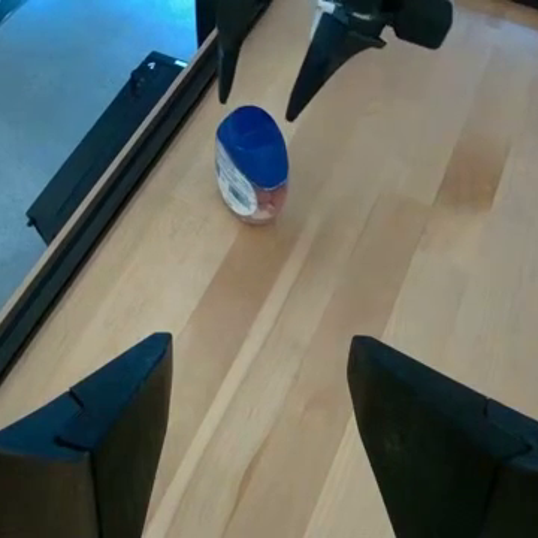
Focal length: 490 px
Can you tell how far the bottle is from the camera? Report lengths in millimeters. 363 millimeters
Along whichever side is longest, how long is the bottle? Report lengths in millimeters. 95 millimeters
